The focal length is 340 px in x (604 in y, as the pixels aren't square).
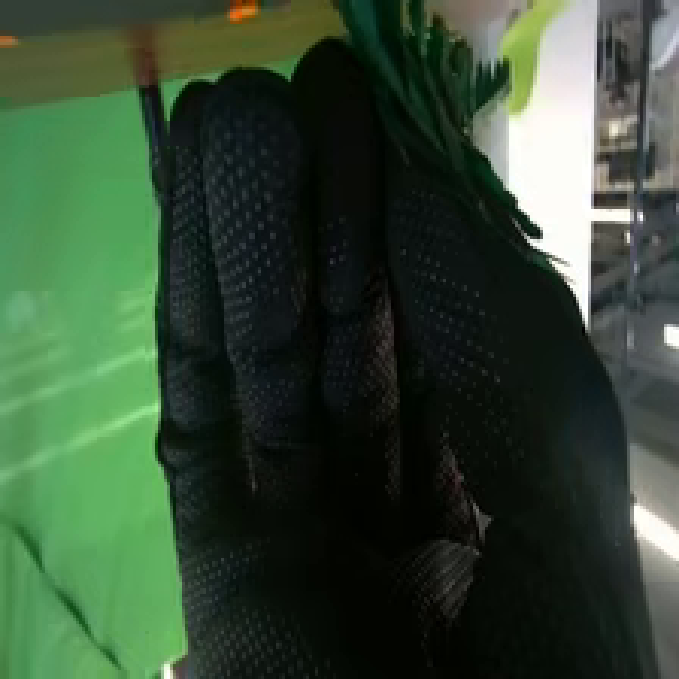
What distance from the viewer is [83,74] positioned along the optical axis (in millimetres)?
286

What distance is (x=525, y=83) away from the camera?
8.551 feet

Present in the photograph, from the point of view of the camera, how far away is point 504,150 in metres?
2.673

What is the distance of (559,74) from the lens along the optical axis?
2.670 m

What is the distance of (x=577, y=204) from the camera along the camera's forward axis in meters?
2.841

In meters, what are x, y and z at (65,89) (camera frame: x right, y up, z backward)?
(-0.250, 0.126, -0.306)

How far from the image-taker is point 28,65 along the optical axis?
24.8 cm

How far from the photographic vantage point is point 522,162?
107.67 inches

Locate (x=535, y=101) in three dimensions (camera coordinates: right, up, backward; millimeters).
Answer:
(1517, 1047, -2682)

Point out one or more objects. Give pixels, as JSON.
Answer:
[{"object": "green sprig", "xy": [441, 107]}]

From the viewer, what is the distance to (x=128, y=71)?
30.5cm
